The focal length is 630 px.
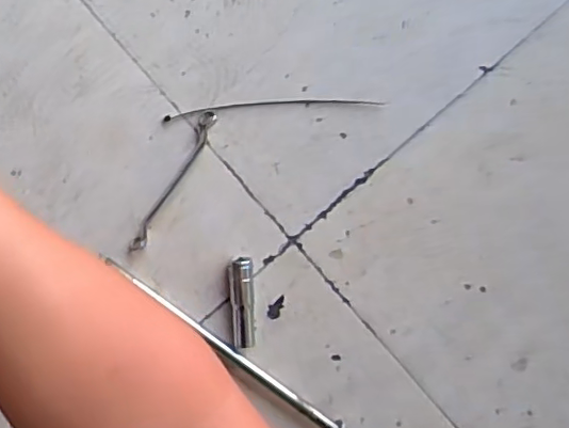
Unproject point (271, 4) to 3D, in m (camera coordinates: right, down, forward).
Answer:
(-0.014, -0.182, 0.542)

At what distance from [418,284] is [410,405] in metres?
0.116

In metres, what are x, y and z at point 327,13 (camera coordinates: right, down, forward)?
(0.034, -0.176, 0.555)

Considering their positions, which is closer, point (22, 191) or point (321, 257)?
point (22, 191)

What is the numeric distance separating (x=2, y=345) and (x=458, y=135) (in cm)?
43.3

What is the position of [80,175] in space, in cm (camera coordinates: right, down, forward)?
(-18.0, -3.4, 52.9)

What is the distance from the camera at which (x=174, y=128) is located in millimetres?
538

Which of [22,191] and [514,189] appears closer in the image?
[22,191]

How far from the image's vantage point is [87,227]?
537 mm

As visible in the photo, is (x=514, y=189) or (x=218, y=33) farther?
(x=514, y=189)

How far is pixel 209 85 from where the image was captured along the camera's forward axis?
54.2 cm

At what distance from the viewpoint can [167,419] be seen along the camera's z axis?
296 millimetres

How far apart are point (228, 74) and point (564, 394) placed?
0.439 m

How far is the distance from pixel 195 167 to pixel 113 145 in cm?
7.5

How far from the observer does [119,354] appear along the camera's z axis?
30.3 centimetres

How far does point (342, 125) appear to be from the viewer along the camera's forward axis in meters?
0.574

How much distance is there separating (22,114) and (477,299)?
0.442 m

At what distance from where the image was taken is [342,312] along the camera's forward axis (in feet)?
1.968

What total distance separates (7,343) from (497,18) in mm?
494

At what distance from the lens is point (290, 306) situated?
589 millimetres

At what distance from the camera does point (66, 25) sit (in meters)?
0.504
